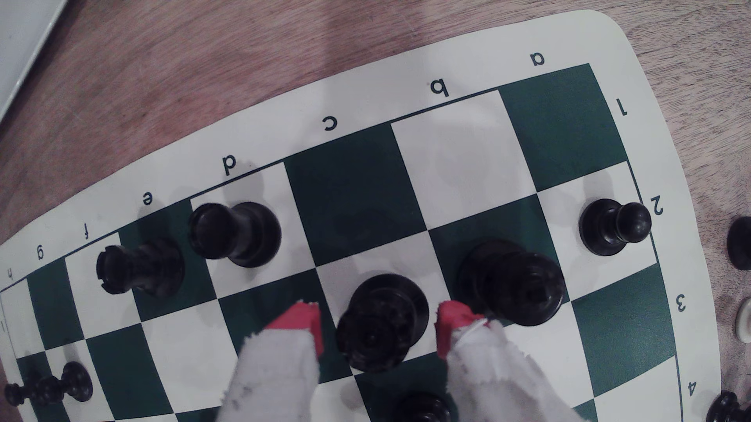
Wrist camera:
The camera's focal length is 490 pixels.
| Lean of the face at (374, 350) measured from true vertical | 80° |
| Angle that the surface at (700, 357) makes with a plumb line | 90° |
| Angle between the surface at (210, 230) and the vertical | 83° |
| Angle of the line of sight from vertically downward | 7° |
